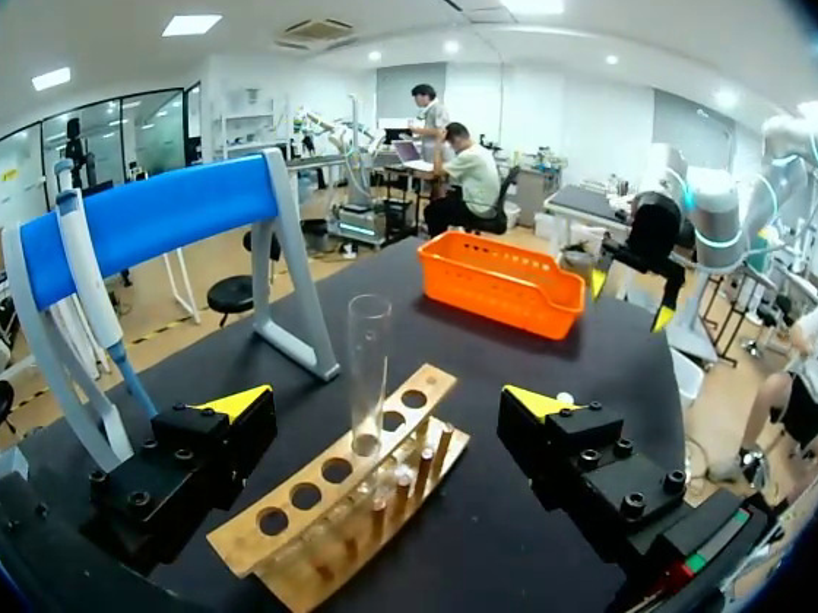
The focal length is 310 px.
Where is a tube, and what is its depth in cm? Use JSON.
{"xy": [370, 358], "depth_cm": 14.7}
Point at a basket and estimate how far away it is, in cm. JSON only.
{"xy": [494, 286], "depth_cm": 46.0}
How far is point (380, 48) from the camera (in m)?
3.986
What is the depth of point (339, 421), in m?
0.317
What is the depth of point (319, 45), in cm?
383.1
